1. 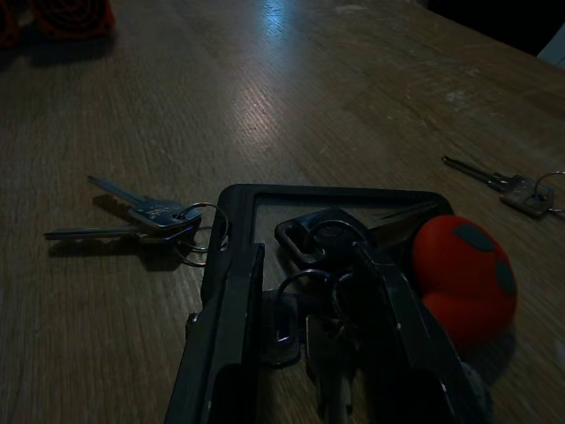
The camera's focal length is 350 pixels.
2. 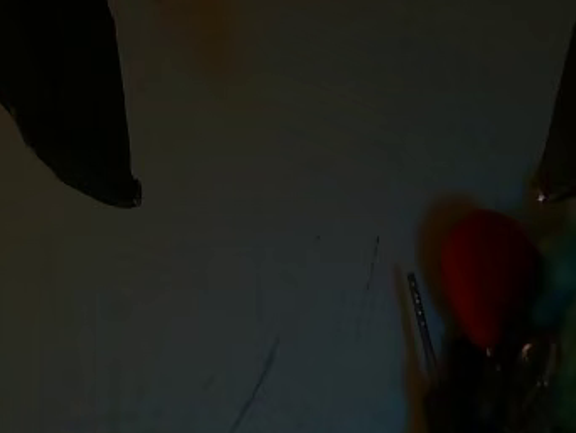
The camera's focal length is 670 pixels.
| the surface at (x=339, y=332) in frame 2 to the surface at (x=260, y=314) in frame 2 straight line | 2.8 cm |
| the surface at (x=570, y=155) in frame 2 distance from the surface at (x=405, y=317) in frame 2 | 13.3 cm |
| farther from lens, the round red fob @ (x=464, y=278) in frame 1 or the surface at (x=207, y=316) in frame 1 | The round red fob @ (x=464, y=278) in frame 1 |
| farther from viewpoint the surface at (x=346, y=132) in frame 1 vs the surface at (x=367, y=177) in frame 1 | The surface at (x=346, y=132) in frame 1 |
